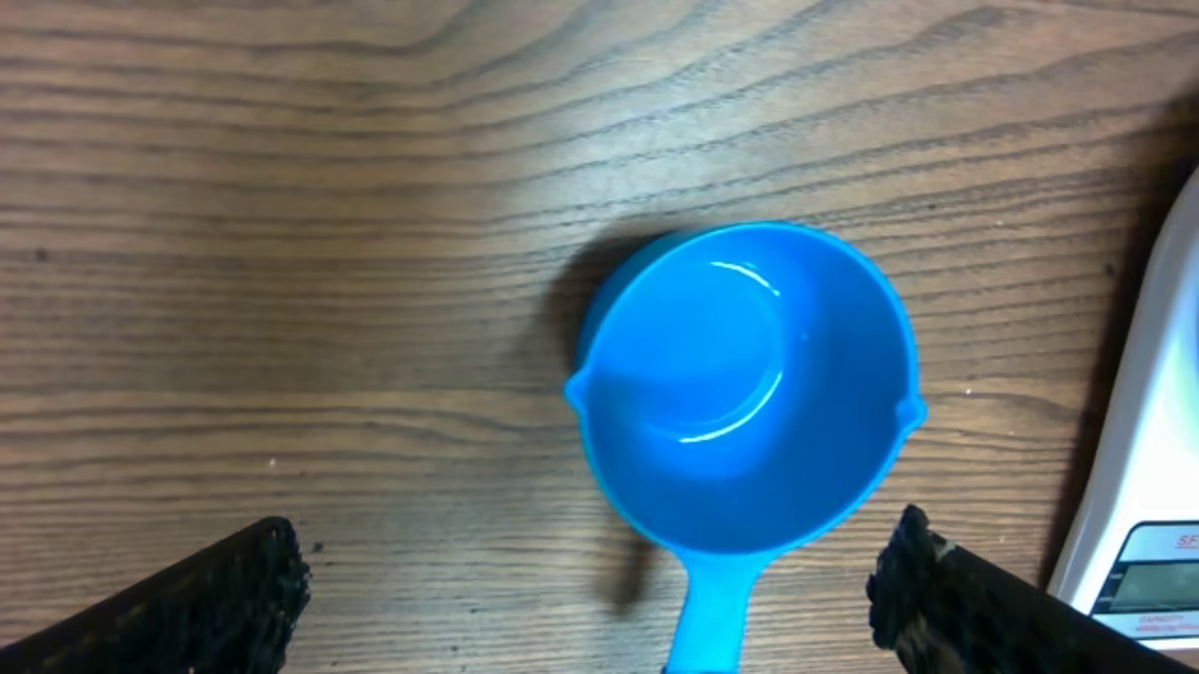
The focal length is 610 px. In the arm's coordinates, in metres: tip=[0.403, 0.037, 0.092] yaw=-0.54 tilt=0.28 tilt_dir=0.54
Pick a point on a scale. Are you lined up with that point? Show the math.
Scale: at (1126, 573)
Going straight down, the gripper lands at: (556, 381)
Gap right in the picture ≈ 0.204 m
Gap up in the picture ≈ -0.074 m
Picture right, in the arm's axes = (cos(yaw), sin(yaw)) = (cos(-0.54), sin(-0.54)) = (0.858, -0.514)
Picture up, in the arm's axes = (-sin(yaw), cos(yaw)) = (0.514, 0.858)
Move = gap right · picture right + gap up · picture up = 0.204 · (0.858, -0.514) + (-0.074) · (0.514, 0.858) = (0.137, -0.168) m
New position = tip + move = (0.403, 0.037) + (0.137, -0.168) = (0.540, -0.131) m
Length of the move = √(0.137² + (-0.168)²) = 0.217 m
Lined up (within 0.02 m)? 0.217 ≥ 0.02, so no
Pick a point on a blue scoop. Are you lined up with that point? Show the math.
Blue scoop: at (742, 390)
Going straight down, the gripper lands at: (556, 381)
Gap right in the picture ≈ 0.060 m
Gap up in the picture ≈ -0.004 m
Picture right, in the arm's axes = (cos(yaw), sin(yaw)) = (cos(-0.54), sin(-0.54)) = (0.858, -0.514)
Picture up, in the arm's axes = (-sin(yaw), cos(yaw)) = (0.514, 0.858)
Move = gap right · picture right + gap up · picture up = 0.060 · (0.858, -0.514) + (-0.004) · (0.514, 0.858) = (0.049, -0.034) m
New position = tip + move = (0.403, 0.037) + (0.049, -0.034) = (0.452, 0.003) m
Length of the move = √(0.049² + (-0.034)²) = 0.060 m
Lined up (within 0.02 m)? 0.060 ≥ 0.02, so no
